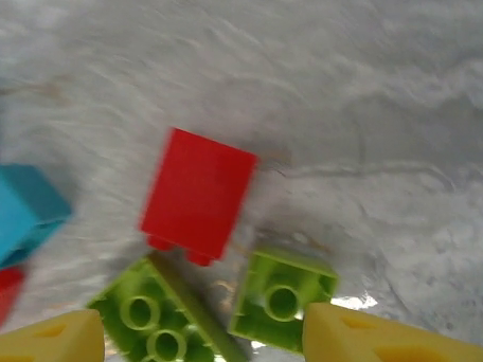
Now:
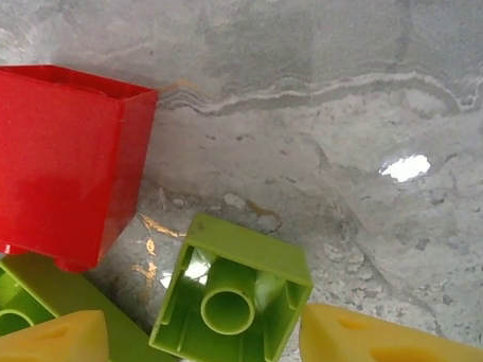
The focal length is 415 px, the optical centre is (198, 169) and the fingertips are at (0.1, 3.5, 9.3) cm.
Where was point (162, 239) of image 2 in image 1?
[245, 261]
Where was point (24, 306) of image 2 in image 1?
[152, 293]
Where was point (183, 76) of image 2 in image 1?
[276, 150]
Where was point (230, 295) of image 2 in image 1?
[285, 292]
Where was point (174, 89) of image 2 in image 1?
[268, 158]
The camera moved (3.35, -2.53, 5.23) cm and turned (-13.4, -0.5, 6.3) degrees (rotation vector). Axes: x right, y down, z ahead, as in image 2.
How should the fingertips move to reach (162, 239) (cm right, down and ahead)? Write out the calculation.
Match in image 1: (245, 261)
Lens distortion: small
Corrected for the turn = (245, 261) rotated by (13.4, 0.5, -6.3) degrees = (252, 157)
Shift in x = 252 - 162 = 90 px
Pixels from centre = 252 - 198 = 54 px
Depth = (focal length * move right - pixels from centre * move ahead) / shift = (415 * 3.35 - 54 * 5.23) / 90 = (1390.25 - 282.42) / 90 = 1107.83 / 90 = 12.3 cm
Right of the camera = (x - centre x) * depth / focal length = (162 - 198) * 12.3 / 415 = -1.1 cm
Down from the camera = (y - centre y) * depth / focal length = (239 - 169) * 12.3 / 415 = 2.1 cm
Offset = (right, down, depth) - fingertips = (-1.1, 2.1, 12.3) - (0.1, 3.5, 9.3) = (-1.2, -1.4, 3.0) cm
If I closed now, would that point be between the fingertips? no
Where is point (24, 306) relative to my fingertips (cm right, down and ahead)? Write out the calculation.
Match in image 1: (152, 293)
Lens distortion: small
Corrected for the turn = (152, 293) rotated by (13.4, 0.5, -6.3) degrees = (166, 196)
Shift in x = 166 - 24 = 142 px
Pixels from centre = 166 - 198 = -32 px
Depth = (focal length * move right - pixels from centre * move ahead) / shift = (415 * 3.35 - (-32) * 5.23) / 142 = (1390.25 - (-167.36)) / 142 = 1557.61 / 142 = 11.0 cm
Right of the camera = (x - centre x) * depth / focal length = (24 - 198) * 11.0 / 415 = -4.6 cm
Down from the camera = (y - centre y) * depth / focal length = (306 - 169) * 11.0 / 415 = 3.6 cm
Offset = (right, down, depth) - fingertips = (-4.6, 3.6, 11.0) - (0.1, 3.5, 9.3) = (-4.7, 0.1, 1.7) cm
If I closed now, would that point be between the fingertips? maybe
